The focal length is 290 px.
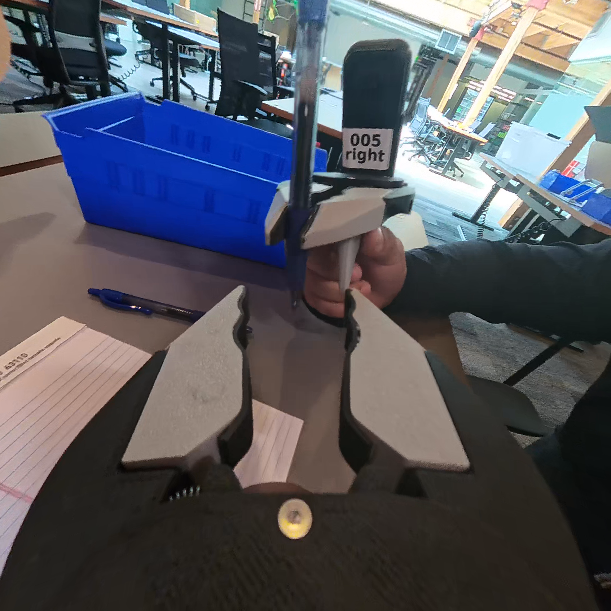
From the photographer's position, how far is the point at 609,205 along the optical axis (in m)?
1.707

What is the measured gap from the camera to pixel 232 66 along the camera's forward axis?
6.642ft

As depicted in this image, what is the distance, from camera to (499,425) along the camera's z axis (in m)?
0.070

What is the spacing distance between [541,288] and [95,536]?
16.20 inches

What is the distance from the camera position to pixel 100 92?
2759mm

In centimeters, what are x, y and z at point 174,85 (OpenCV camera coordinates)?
(-162.6, -268.2, 364.2)

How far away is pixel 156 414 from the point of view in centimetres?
7.0

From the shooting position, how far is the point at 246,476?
17.6cm

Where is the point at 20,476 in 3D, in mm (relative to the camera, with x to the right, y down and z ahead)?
(-150, 91, 144)

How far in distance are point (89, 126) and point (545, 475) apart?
0.611m

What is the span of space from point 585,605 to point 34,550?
8.8 centimetres

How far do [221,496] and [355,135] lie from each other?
254 millimetres

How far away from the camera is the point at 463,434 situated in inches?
2.67

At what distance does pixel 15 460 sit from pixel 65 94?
331.7 cm

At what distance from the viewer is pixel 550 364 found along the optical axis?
1877 mm

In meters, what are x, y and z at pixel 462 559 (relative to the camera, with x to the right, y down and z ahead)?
(0.024, 0.040, 0.044)

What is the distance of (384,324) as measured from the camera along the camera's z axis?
105 millimetres
